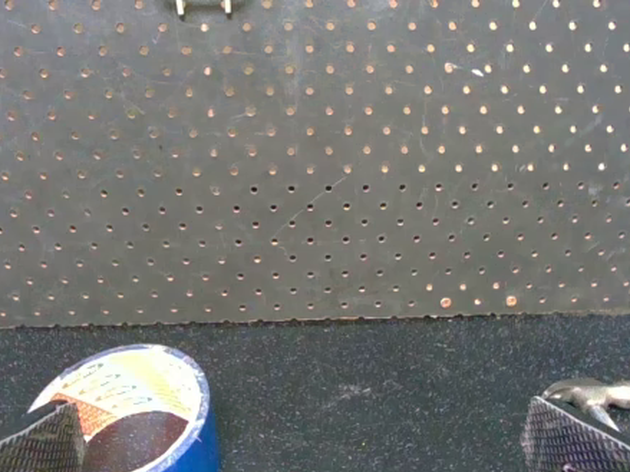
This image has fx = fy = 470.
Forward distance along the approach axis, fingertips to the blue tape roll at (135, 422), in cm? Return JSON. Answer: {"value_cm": 12.9}
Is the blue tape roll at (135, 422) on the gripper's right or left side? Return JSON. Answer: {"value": "left"}
